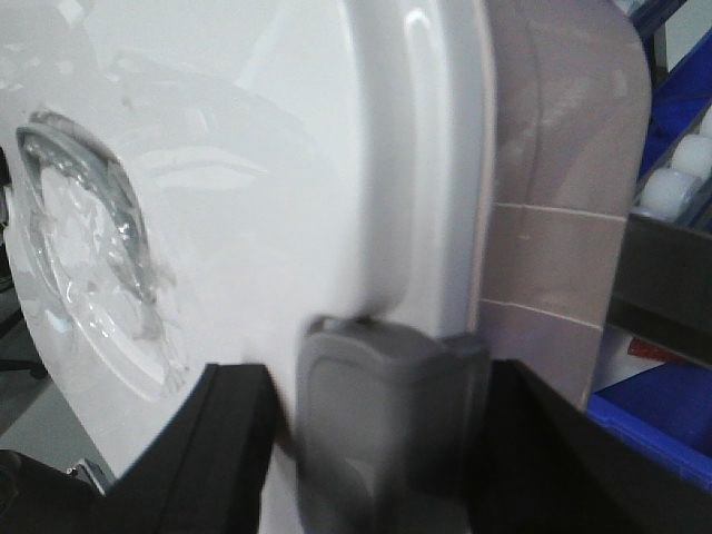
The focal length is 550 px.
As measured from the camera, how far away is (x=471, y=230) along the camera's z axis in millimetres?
87

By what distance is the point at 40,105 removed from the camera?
0.168 m

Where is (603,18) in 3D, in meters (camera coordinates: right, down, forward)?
(0.044, -0.041, 0.099)

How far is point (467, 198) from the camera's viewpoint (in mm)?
84

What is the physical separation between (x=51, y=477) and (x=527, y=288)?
469mm

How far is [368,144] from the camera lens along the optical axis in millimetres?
81

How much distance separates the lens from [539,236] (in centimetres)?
9.9

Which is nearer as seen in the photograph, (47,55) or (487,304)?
(487,304)

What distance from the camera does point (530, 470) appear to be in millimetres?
81

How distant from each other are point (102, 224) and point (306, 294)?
0.088 metres

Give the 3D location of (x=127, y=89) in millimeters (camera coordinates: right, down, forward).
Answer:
(-49, -35, 121)

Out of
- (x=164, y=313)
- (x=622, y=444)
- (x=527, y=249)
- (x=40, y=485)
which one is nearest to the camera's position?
(x=622, y=444)

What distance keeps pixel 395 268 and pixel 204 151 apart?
47mm

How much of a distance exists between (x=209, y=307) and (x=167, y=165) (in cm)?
3.2

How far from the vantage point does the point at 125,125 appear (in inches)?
5.07

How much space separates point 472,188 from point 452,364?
2.7 cm

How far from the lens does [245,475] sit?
7.8 centimetres

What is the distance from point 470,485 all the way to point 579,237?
4.8cm

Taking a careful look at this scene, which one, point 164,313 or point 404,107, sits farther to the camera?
point 164,313

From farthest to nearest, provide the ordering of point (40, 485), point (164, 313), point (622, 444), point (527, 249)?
point (40, 485) > point (164, 313) > point (527, 249) > point (622, 444)

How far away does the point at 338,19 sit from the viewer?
7.7cm

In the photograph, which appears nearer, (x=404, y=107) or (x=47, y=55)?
(x=404, y=107)

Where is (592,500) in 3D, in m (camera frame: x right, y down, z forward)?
(0.029, 0.031, 0.068)
